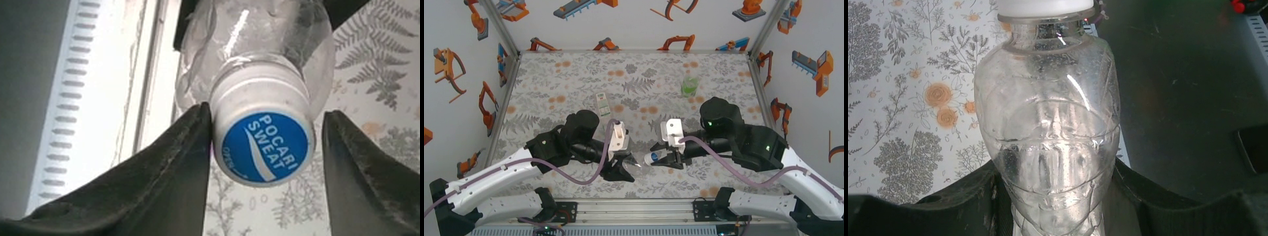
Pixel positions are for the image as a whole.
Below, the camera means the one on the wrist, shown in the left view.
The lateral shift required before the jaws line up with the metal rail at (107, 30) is 15.6 cm to the left.
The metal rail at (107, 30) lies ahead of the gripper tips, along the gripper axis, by 24.8 cm.
